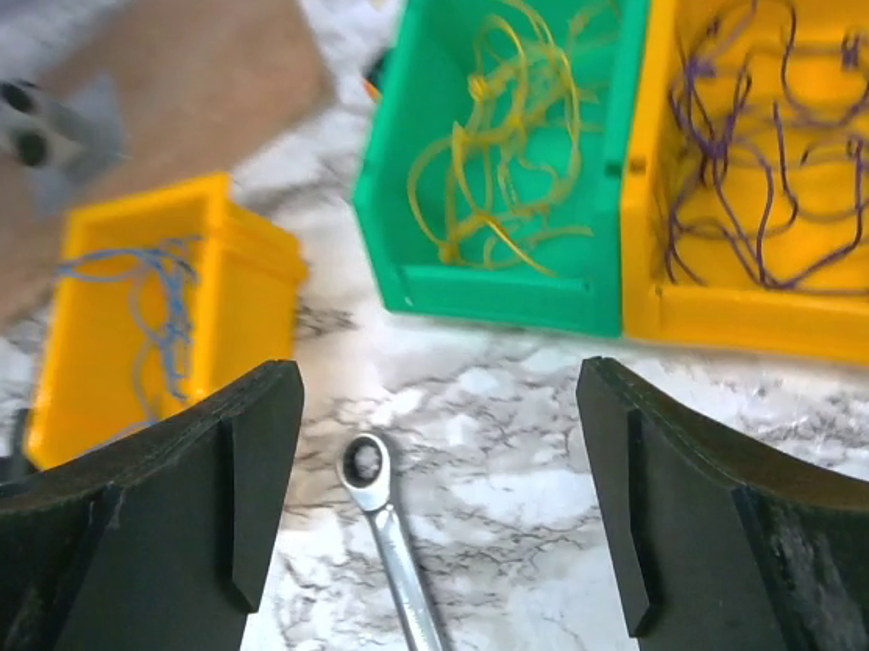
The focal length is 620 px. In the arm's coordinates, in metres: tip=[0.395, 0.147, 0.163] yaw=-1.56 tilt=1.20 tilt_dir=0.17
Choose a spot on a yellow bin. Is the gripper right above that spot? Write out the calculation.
Yellow bin: at (245, 259)
Going straight down, the gripper lands at: (579, 426)
Gap right in the picture ≈ -0.162 m
Gap up in the picture ≈ 0.090 m
Picture right, in the arm's axes = (cos(yaw), sin(yaw)) = (cos(-1.56), sin(-1.56)) = (0.011, -1.000)
Picture up, in the arm's axes = (-sin(yaw), cos(yaw)) = (1.000, 0.011)
Move = gap right × picture right + gap up × picture up = -0.162 × (0.011, -1.000) + 0.090 × (1.000, 0.011) = (0.088, 0.163) m
New position = tip + move = (0.395, 0.147) + (0.088, 0.163) = (0.483, 0.310) m
Length of the move = √(0.088² + 0.163²) = 0.185 m
Lined up (within 0.02 m)? 0.185 ≥ 0.02, so no
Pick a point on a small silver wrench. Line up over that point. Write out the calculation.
Small silver wrench: at (367, 473)
Going straight down, the gripper lands at: (579, 426)
Gap right in the picture ≈ -0.115 m
Gap up in the picture ≈ -0.020 m
Picture right, in the arm's axes = (cos(yaw), sin(yaw)) = (cos(-1.56), sin(-1.56)) = (0.011, -1.000)
Picture up, in the arm's axes = (-sin(yaw), cos(yaw)) = (1.000, 0.011)
Move = gap right × picture right + gap up × picture up = -0.115 × (0.011, -1.000) + (-0.020) × (1.000, 0.011) = (-0.021, 0.115) m
New position = tip + move = (0.395, 0.147) + (-0.021, 0.115) = (0.374, 0.262) m
Length of the move = √((-0.021)² + 0.115²) = 0.117 m
Lined up to begin with (within 0.02 m)? 0.117 ≥ 0.02, so no
